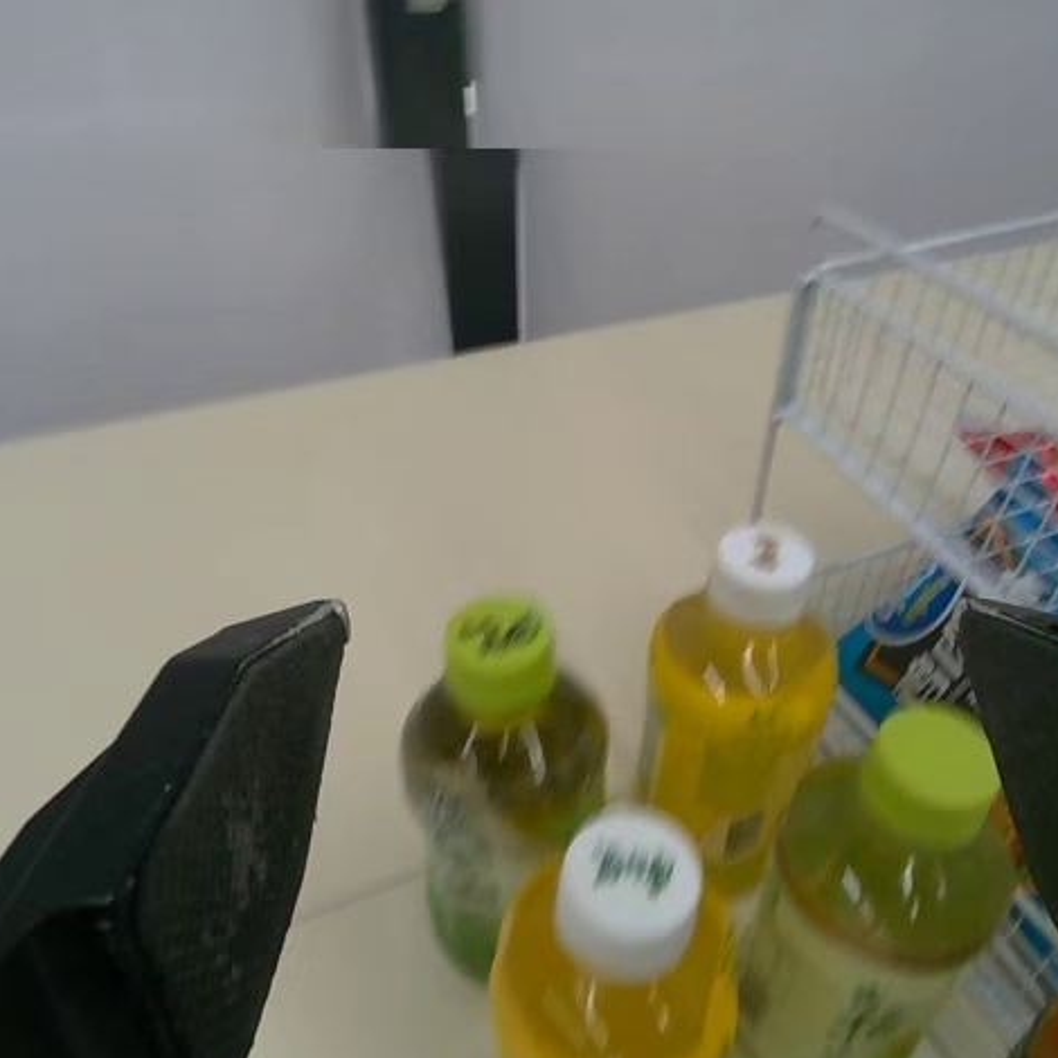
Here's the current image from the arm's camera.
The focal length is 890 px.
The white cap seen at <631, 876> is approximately 30 mm in width.
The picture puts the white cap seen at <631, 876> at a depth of 191 mm.
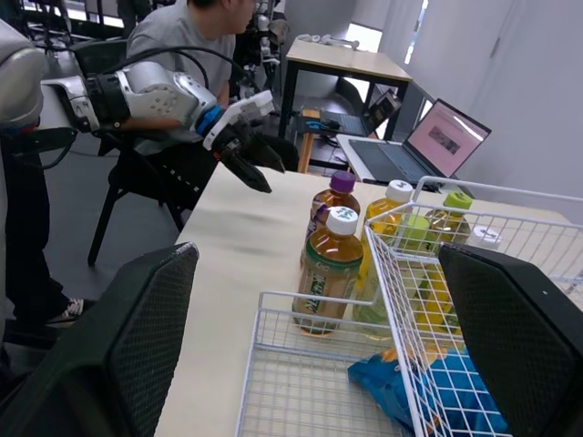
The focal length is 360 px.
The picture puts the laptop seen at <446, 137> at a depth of 1207 mm.
